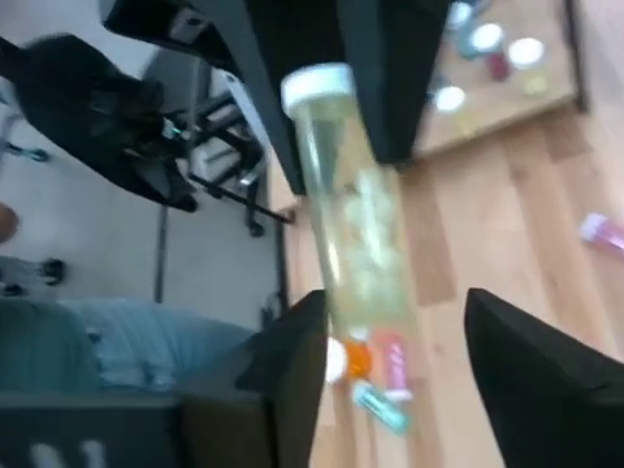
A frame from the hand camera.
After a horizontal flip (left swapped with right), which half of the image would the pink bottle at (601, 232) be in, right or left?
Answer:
left
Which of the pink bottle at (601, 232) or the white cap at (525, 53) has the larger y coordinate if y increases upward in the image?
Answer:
the white cap
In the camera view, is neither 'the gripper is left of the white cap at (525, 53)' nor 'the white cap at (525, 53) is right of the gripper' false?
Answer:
yes
